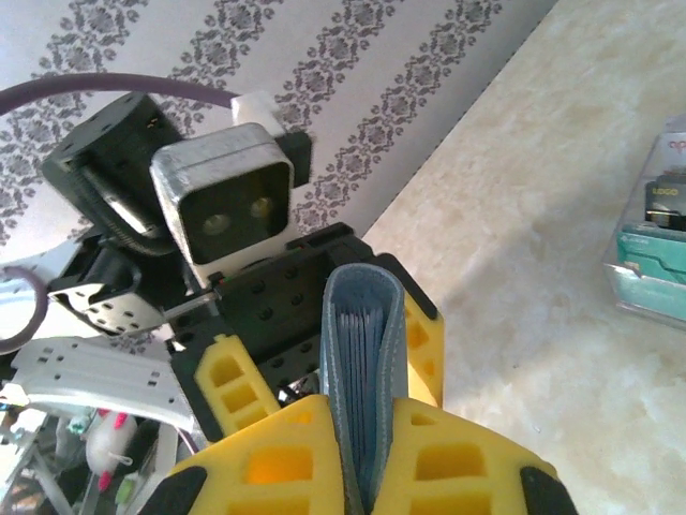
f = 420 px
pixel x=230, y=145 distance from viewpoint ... 14.2 centimeters
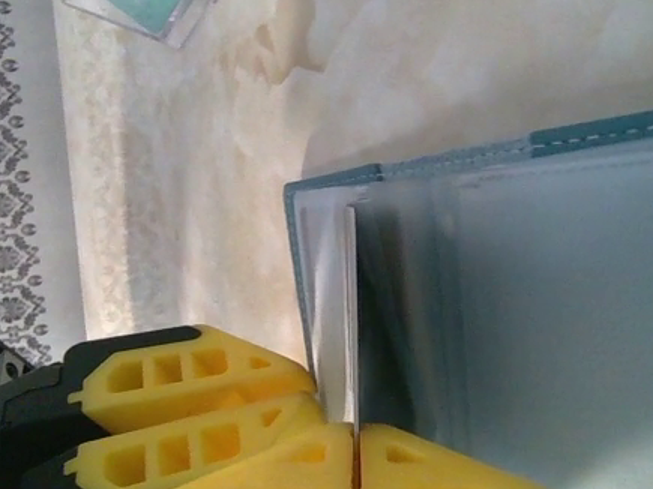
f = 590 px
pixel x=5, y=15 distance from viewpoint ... 63.1 centimeters
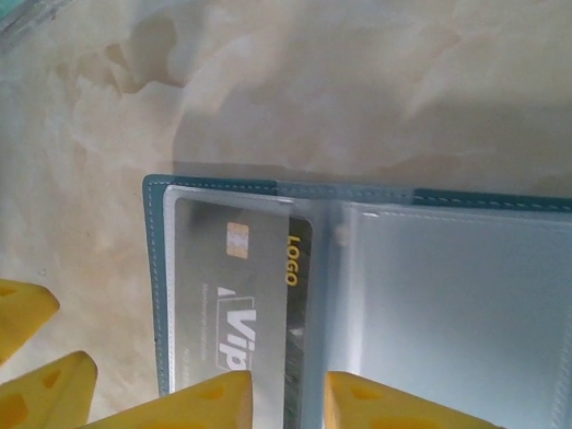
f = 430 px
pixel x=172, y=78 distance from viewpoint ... 16.1 centimeters
